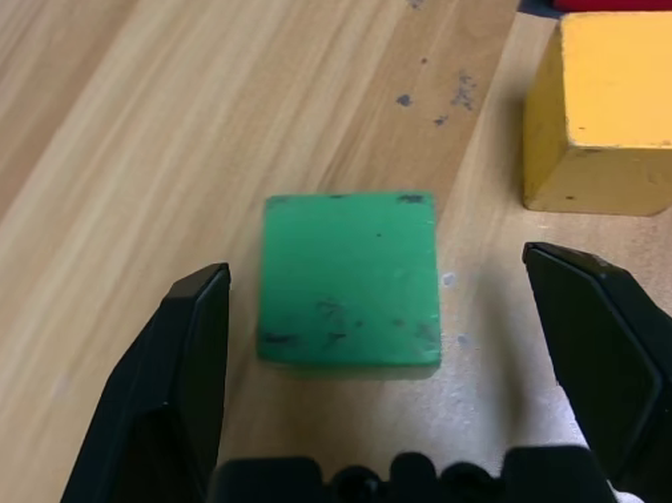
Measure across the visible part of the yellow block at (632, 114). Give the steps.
True size ≈ 5.4 cm
Edges: (632, 13), (632, 213)
Size in the image = 213 − 13 = 200 px
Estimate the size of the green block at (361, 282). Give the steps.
True size ≈ 4.0 cm
Edges: (261, 282), (437, 282)
Size in the image = 437 − 261 = 176 px
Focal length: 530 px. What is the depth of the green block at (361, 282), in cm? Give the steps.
Distance from the camera = focal length × true size / size in the image = 530 × 4.0 / 176 = 12.0 cm
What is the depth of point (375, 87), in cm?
18.2
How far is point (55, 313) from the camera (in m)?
0.167
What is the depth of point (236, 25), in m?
0.200
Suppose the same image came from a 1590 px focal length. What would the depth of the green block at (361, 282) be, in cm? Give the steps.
Distance from the camera = focal length × true size / size in the image = 1590 × 4.0 / 176 = 36.1 cm
